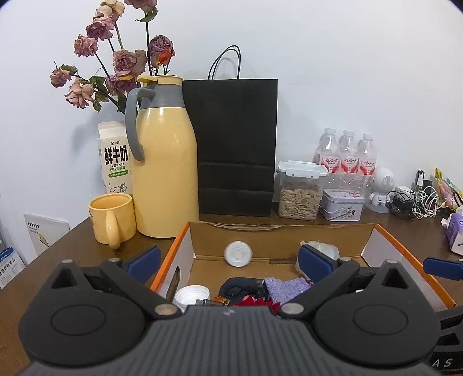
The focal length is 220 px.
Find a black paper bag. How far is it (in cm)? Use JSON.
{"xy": [232, 114], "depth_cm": 46.5}
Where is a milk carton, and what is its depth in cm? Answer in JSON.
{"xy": [113, 145], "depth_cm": 43.9}
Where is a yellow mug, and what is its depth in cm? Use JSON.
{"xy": [111, 212], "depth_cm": 34.2}
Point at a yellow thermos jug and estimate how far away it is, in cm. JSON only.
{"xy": [161, 137], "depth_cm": 35.2}
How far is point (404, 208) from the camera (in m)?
0.513
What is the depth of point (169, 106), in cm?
35.7
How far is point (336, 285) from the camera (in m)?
0.070
